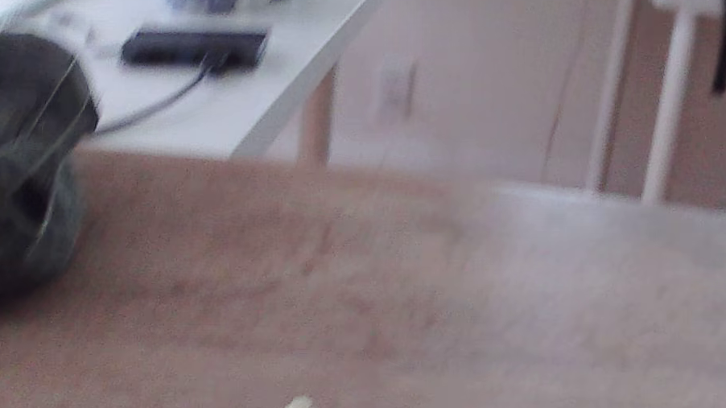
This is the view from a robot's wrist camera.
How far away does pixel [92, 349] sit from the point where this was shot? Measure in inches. 14.9 in.
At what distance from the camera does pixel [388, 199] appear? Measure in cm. 50.9 cm.
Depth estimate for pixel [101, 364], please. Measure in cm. 36.8 cm.
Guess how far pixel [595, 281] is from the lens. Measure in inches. 17.5 in.
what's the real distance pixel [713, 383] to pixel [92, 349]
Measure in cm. 25.0 cm.
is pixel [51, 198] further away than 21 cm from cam Yes.
